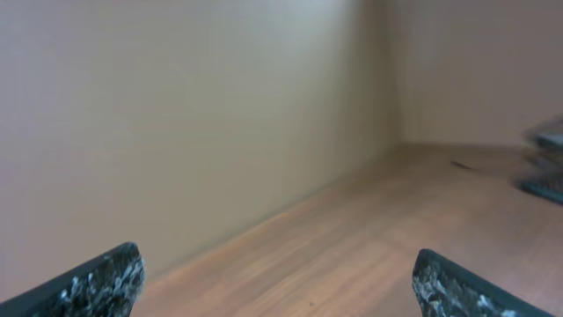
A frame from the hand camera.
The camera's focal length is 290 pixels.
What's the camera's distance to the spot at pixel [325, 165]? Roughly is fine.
Approximately 873 mm.

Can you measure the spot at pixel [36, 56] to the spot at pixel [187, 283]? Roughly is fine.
Approximately 491 mm.

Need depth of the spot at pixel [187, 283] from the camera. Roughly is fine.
Approximately 573 mm.

